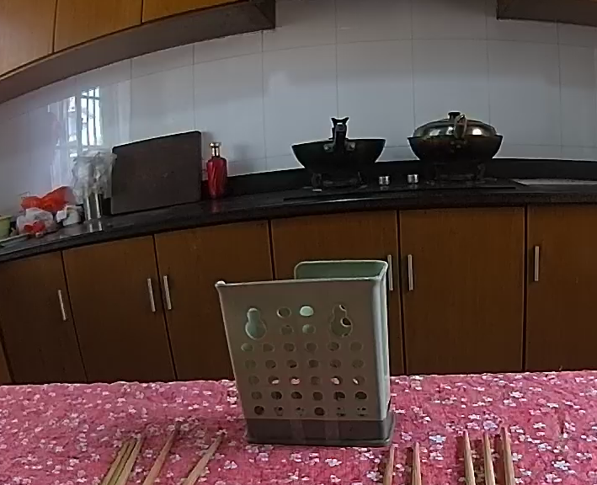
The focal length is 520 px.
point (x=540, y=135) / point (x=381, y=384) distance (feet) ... 6.2
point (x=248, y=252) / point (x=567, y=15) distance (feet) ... 5.0
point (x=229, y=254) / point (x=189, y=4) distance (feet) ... 3.1
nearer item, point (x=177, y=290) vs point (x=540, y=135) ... point (x=177, y=290)
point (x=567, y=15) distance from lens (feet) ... 5.7
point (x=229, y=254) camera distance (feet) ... 5.3
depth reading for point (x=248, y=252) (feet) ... 5.3
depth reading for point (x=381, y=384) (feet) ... 1.3
